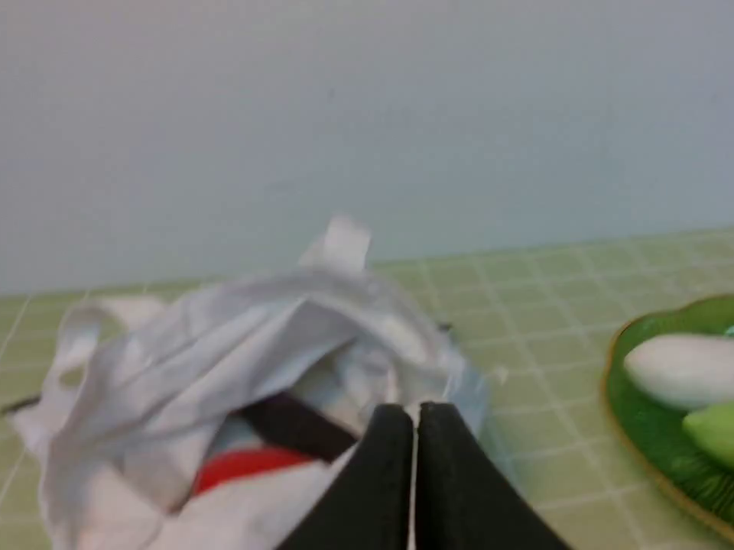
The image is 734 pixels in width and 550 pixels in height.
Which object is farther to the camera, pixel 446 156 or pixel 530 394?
pixel 446 156

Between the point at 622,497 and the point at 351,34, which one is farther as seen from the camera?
the point at 351,34

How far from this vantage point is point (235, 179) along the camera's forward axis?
0.530 metres

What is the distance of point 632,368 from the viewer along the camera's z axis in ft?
1.326

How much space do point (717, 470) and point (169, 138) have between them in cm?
41.0

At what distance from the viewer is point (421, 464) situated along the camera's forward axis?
100 mm

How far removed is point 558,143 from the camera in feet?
1.809

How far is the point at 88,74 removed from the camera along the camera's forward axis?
1.555ft

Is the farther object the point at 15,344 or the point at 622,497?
the point at 15,344

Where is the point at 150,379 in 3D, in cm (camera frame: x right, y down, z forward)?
(-10.7, 5.2, 34.7)

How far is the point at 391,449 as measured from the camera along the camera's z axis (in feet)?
0.315

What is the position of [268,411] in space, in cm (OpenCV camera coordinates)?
(-5.2, 7.2, 36.8)

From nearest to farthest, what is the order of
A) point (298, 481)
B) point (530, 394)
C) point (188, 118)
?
point (298, 481) < point (530, 394) < point (188, 118)

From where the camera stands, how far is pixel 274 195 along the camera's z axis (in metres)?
0.541

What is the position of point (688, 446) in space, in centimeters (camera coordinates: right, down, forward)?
(17.4, 9.3, 36.7)

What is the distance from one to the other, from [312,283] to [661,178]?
36.5 cm

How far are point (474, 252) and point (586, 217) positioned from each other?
0.353 feet

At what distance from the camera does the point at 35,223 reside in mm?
520

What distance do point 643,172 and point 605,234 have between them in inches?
2.42

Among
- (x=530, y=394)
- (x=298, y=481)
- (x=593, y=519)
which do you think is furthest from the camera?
(x=530, y=394)

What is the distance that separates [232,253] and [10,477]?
241mm

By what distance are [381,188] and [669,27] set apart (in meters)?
0.248

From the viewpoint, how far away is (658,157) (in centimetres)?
57.0
